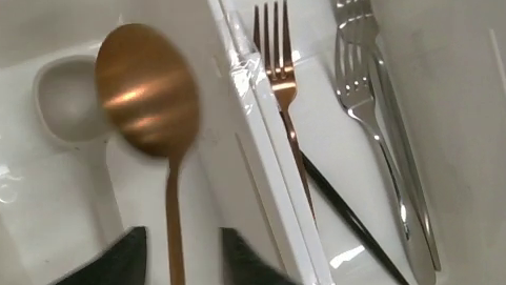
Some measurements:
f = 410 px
The photo places the silver fork seen at (x=355, y=12) at a depth of 10.6 in.
In the photo, the silver fork seen at (x=355, y=12) is found to the right of the gripper.
